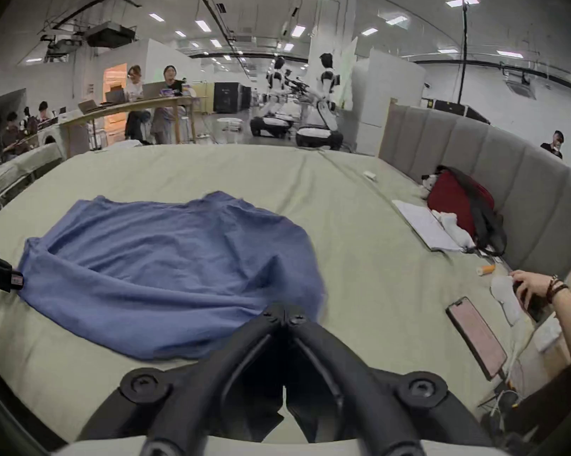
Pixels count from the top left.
How far back from the lens is the red bag seen at (459,203)?
0.46 metres or so.
What distance separates the shirt seen at (156,266) from the camera?
The camera is 0.27 metres from the shirt seen at (156,266).
Work out whether the spot at pixel (195,264) or the spot at pixel (351,54) is the more distant one.
The spot at pixel (351,54) is farther.
The spot at pixel (407,121) nearer to the lens than the spot at pixel (341,89)? True or false?
true
